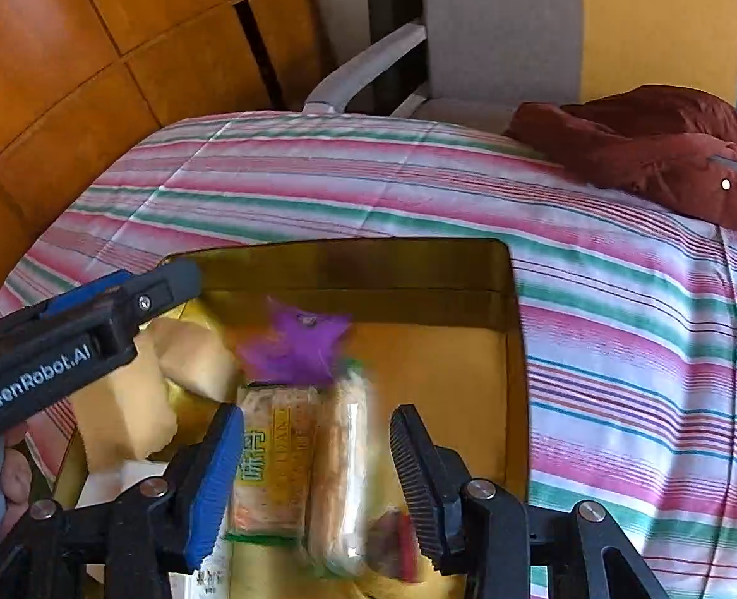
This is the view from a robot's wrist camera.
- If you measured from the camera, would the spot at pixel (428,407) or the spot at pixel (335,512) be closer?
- The spot at pixel (335,512).
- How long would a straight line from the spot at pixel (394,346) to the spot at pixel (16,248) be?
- 774 millimeters.
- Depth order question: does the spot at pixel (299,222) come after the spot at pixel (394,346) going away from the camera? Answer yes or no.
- Yes.
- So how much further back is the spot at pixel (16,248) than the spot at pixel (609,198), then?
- 226 millimeters.
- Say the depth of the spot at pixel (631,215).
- 287 millimeters.
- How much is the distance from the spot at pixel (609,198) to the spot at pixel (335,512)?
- 343 millimeters.
